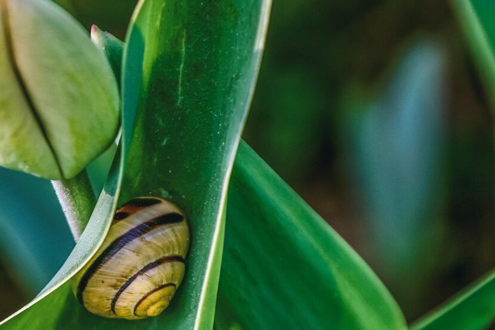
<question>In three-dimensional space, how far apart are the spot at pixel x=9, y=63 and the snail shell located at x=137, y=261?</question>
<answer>37 millimetres</answer>
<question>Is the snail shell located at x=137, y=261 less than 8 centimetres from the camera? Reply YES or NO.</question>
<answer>NO</answer>
